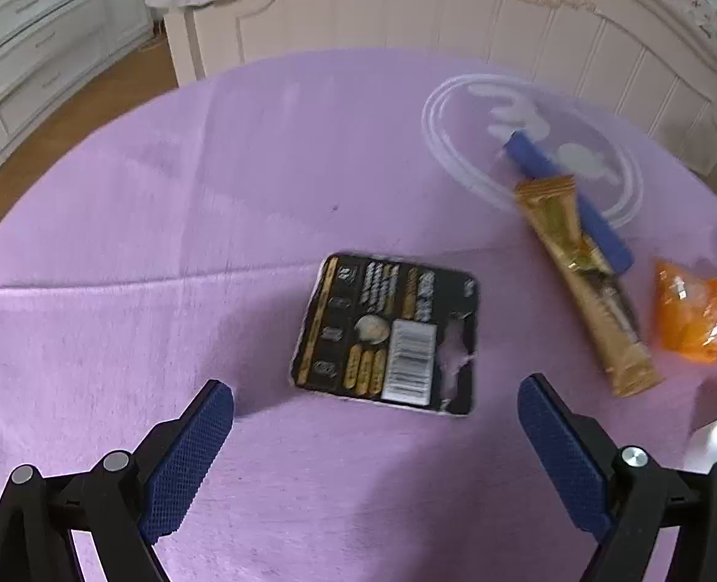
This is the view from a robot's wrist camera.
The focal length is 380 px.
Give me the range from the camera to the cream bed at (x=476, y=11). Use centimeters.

68.5

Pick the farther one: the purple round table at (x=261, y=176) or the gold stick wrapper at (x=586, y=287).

purple round table

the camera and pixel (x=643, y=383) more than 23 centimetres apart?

no

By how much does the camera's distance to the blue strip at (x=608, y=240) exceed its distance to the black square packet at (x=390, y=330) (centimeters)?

2.7

